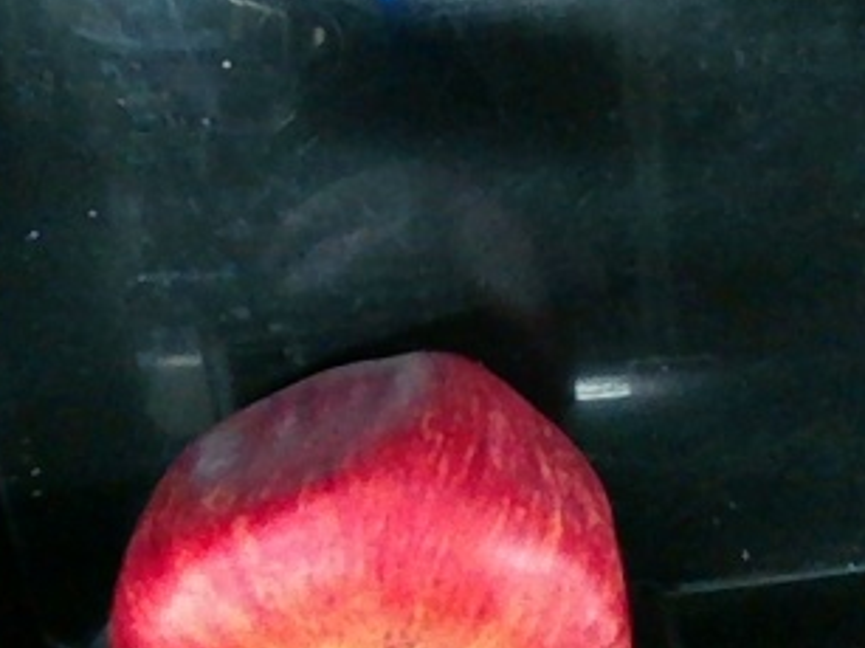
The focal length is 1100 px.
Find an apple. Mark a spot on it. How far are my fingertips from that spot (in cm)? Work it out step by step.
Where the fingertips would meet: pixel (393, 633), depth ≈ 16.4 cm
Apple: pixel (370, 615), depth ≈ 12.0 cm
Ahead = object depth - fingertip depth = 12.0 - 16.4 = -4.4 cm
Right of the fingertips ≈ 0.0 cm
Down from the fingertips ≈ -1.9 cm
Total distance = √(ahead² + right² + down²) = √((-4.4)² + 0.0² + (-1.9)²) = 4.8 cm
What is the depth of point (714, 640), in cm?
18.6
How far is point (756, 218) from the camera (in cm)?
17.5
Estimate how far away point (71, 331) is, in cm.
17.7
